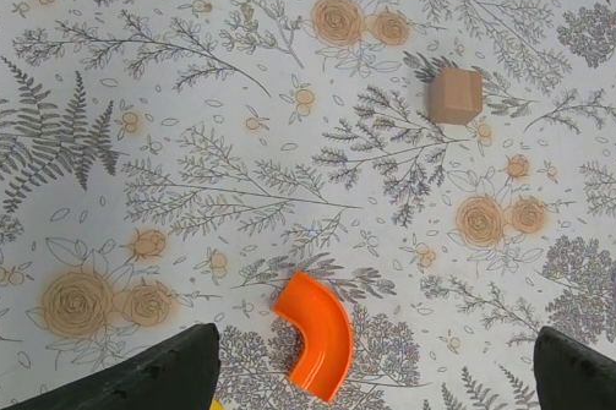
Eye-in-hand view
Operator: Say the depth of the brown cube. Report lengths in inches. A rough figure will do. Spell it out.
Robot: Fifteen inches
Operator: Would the brown cube go between two walls 2.9 inches apart? Return a boolean.
Robot: True
